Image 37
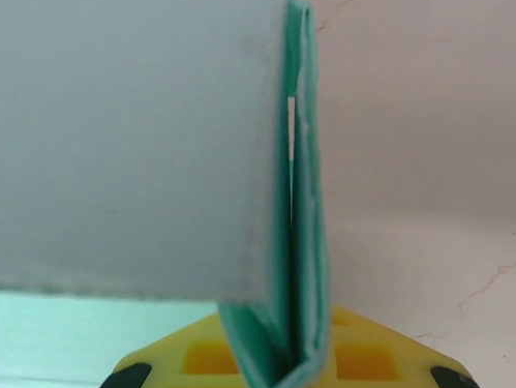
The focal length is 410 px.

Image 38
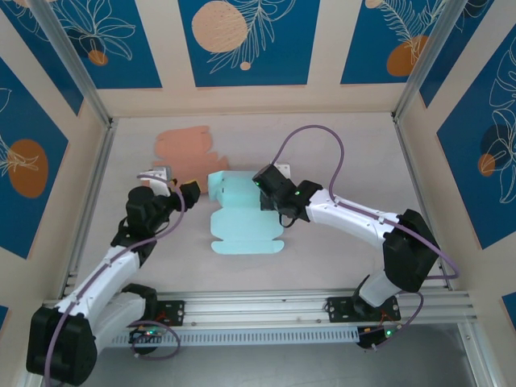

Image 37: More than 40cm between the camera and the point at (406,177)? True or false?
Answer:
False.
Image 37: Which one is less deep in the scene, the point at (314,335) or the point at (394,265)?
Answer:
point at (314,335)
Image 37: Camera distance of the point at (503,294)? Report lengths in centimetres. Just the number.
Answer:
19.6
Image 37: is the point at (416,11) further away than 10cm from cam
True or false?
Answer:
True.
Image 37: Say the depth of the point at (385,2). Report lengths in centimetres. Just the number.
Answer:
22.9
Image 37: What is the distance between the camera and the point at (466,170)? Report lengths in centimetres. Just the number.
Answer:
20.8
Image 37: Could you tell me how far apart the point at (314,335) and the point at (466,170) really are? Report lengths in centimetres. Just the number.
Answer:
17.2
